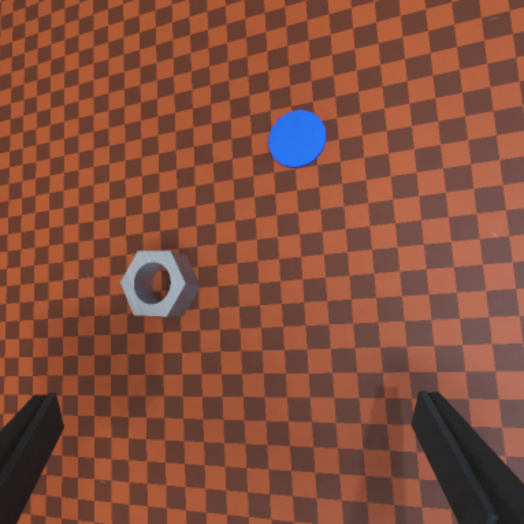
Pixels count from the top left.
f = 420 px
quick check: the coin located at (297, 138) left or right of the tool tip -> right
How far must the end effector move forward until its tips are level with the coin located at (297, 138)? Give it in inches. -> 3.0
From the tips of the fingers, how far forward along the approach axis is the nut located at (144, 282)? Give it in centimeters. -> 6.2
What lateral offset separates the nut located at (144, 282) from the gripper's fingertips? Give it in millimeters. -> left by 40
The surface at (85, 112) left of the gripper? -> Yes.
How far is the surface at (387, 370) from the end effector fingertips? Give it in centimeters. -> 5.6
